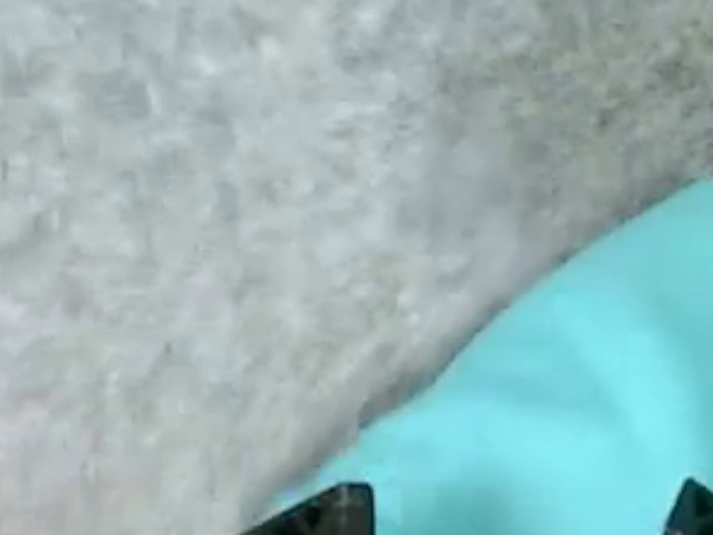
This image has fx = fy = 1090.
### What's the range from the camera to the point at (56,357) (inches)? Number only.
6.7

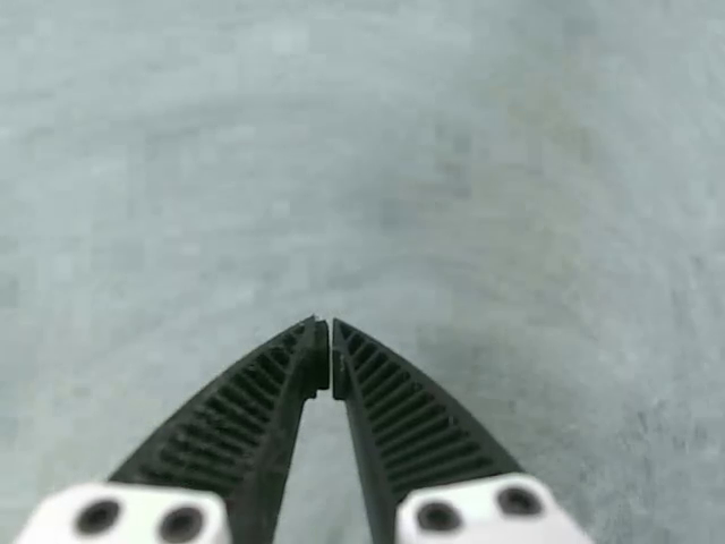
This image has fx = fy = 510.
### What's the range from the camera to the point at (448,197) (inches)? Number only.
7.0

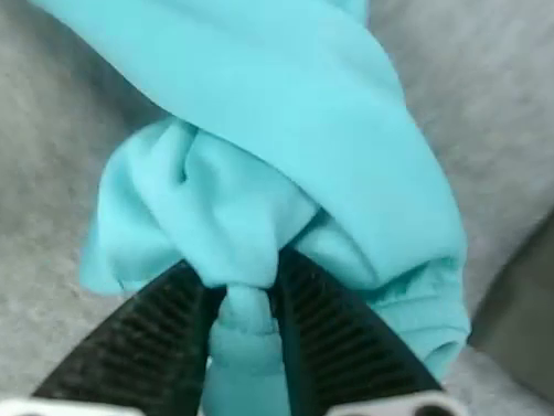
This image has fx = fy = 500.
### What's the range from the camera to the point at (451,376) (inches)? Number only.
10.2

